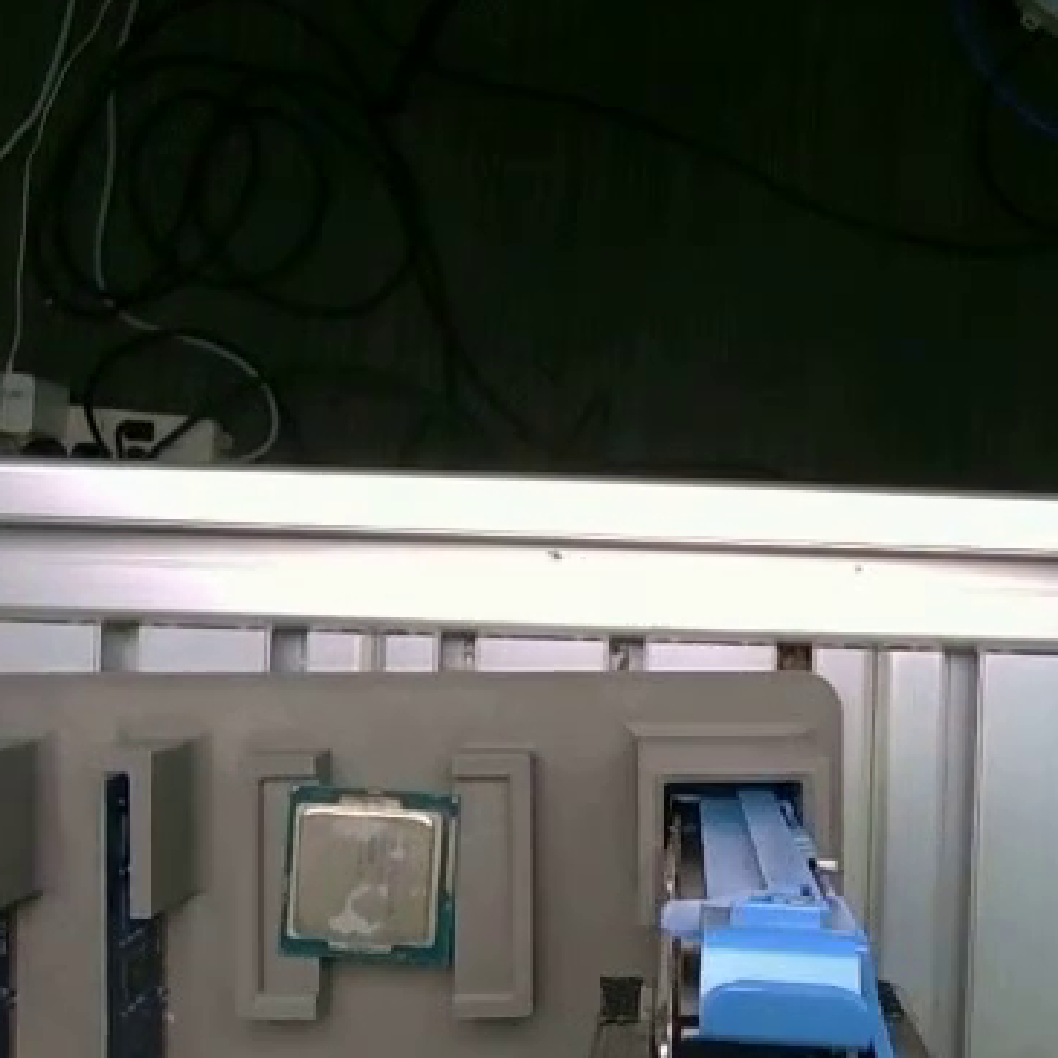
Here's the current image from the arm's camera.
<question>For a two-finger grasp, how wide is the processor chip near column 366, row 853? Measure in millimeters.</question>
<answer>35</answer>
<question>How far is the processor chip near column 366, row 853 from where the picture was taken? Measure in millimeters.</question>
<answer>251</answer>
